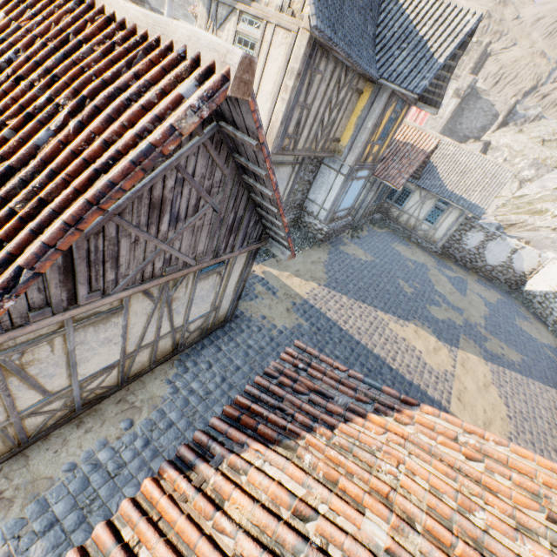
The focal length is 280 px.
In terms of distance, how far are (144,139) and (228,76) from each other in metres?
0.86

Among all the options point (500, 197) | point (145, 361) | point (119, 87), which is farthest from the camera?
point (500, 197)

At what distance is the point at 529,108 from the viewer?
41781 mm

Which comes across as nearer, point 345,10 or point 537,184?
point 345,10

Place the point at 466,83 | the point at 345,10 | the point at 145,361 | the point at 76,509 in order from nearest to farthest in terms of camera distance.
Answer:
the point at 76,509
the point at 145,361
the point at 345,10
the point at 466,83

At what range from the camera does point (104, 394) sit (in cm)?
542

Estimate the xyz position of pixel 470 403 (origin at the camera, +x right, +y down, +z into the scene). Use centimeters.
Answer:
(635, 413, 921)

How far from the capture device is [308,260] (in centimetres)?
1263

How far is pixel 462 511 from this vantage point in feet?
7.76

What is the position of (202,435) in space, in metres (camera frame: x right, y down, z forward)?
(-0.76, 1.56, 2.77)

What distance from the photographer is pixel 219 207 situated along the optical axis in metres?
4.21

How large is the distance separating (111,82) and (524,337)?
19465mm

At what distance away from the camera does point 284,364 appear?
382cm

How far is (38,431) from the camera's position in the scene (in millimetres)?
4547

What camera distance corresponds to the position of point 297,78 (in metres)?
7.52

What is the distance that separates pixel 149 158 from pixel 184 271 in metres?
2.52

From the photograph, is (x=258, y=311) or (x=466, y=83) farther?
(x=466, y=83)

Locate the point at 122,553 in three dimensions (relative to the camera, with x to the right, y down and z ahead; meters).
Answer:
(-1.08, 1.90, 1.92)

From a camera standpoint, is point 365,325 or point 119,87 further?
point 365,325

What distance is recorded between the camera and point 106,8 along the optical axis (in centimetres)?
287

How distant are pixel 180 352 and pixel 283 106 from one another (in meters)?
7.22

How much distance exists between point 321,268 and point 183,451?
34.4 feet

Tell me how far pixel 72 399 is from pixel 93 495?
1527 mm
